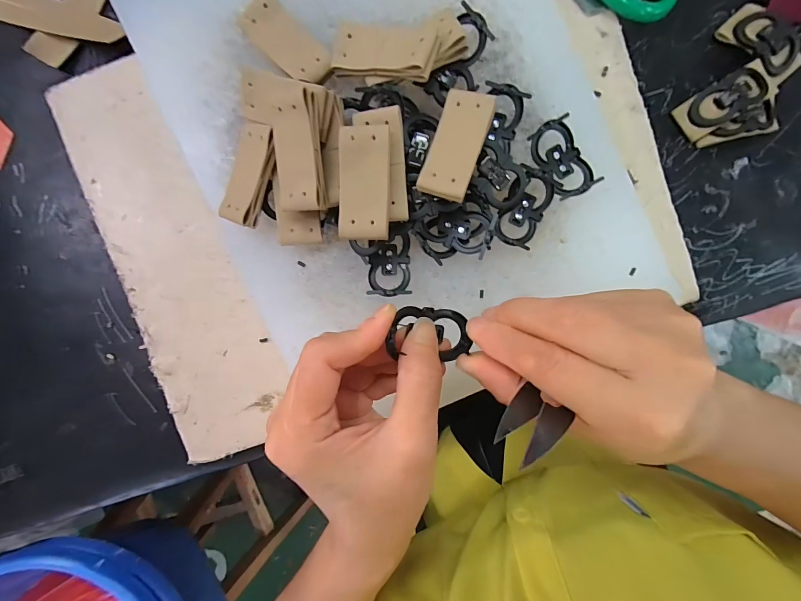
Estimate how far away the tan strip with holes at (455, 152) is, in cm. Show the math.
Edges: (475, 91), (438, 197)
Actual size ≈ 6.4 cm
Size in the image = sqrt((475 - 438)^2 + (197 - 91)^2) = 112 px
Focal length ≈ 350 px
Distance from the camera = focal length * actual size / size in the image = 350 * 6.4 / 112 = 20.0 cm
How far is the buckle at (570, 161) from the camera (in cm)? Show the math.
Edges: (543, 122), (583, 194)
Actual size ≈ 5.1 cm
Size in the image = sqrt((583 - 543)^2 + (194 - 122)^2) = 82 px
Distance from the camera = focal length * actual size / size in the image = 350 * 5.1 / 82 = 21.8 cm
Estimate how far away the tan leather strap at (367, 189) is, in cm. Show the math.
Edges: (364, 124), (363, 240)
Actual size ≈ 6.4 cm
Size in the image = sqrt((364 - 363)^2 + (240 - 124)^2) = 116 px
Distance from the camera = focal length * actual size / size in the image = 350 * 6.4 / 116 = 19.3 cm
